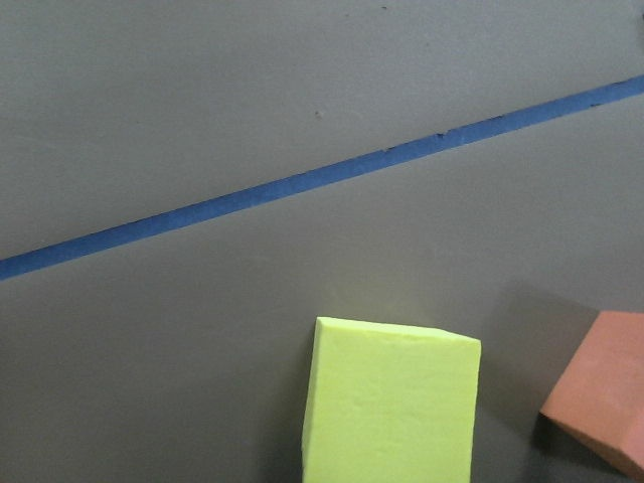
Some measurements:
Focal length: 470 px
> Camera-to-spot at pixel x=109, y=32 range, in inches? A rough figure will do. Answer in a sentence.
Along the camera's viewing axis, the spot at pixel x=109, y=32 is 10 inches out.
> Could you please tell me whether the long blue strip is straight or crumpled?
The long blue strip is straight.
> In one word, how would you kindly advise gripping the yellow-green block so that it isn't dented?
Gently
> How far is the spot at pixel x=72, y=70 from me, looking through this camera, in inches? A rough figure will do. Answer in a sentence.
The depth of the spot at pixel x=72, y=70 is 10 inches.
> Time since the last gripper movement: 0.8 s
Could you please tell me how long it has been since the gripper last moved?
0.8 s
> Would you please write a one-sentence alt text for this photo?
A yellow-green block and a reddish block sit on a grey surface crossed by a blue strip.
